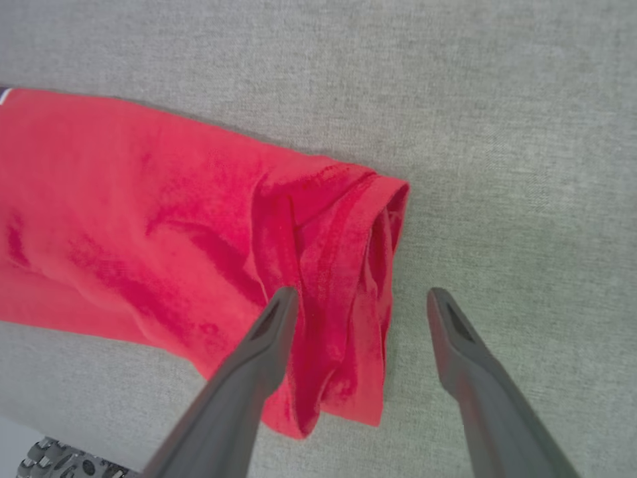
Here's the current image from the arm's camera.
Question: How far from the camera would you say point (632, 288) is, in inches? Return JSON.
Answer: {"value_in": 5}

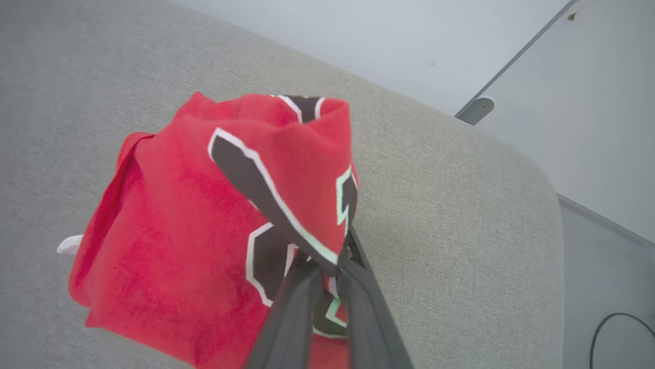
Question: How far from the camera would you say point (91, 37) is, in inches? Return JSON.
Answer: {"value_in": 10}

